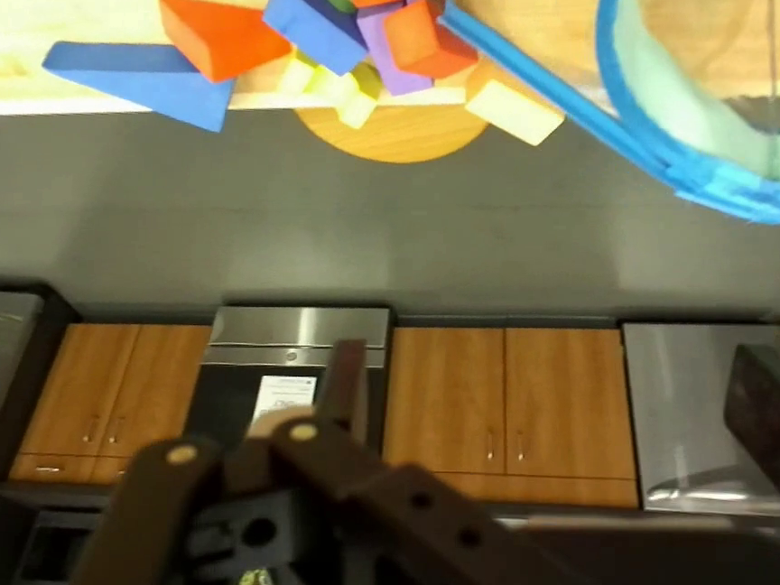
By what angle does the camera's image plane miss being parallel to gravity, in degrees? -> approx. 33°
